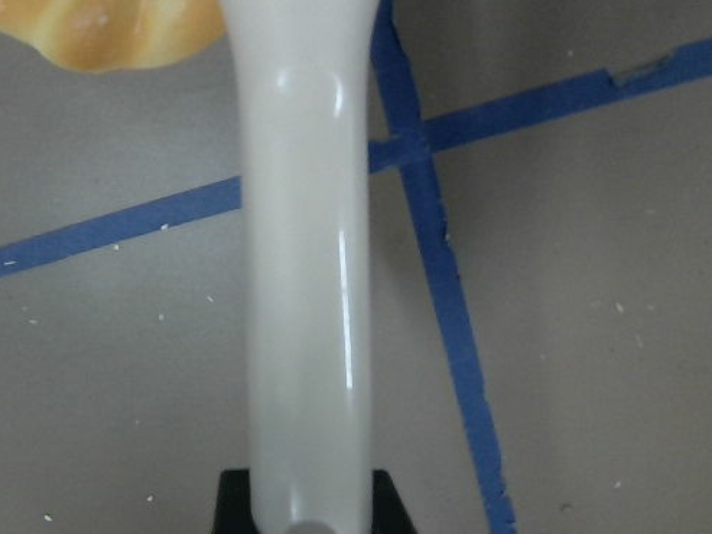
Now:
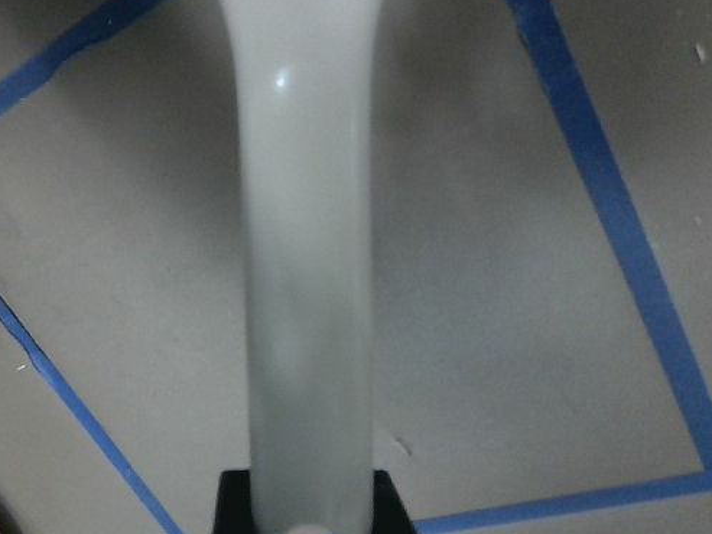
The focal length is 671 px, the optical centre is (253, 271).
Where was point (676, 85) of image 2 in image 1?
out of view
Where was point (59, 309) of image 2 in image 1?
out of view
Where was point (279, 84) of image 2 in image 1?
moved
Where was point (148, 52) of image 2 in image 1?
out of view
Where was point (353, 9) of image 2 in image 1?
moved
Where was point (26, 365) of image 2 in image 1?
out of view
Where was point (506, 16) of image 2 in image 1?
out of view
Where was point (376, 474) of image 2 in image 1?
on the gripper
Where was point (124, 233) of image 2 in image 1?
out of view
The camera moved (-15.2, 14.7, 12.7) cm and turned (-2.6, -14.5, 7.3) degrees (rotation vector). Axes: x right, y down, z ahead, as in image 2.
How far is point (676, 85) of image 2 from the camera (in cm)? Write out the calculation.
In image 1: out of view, so can't triangulate
Estimated depth ≈ 17.9 cm
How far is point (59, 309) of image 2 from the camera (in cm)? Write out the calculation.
In image 1: out of view, so can't triangulate
Estimated depth ≈ 28.8 cm
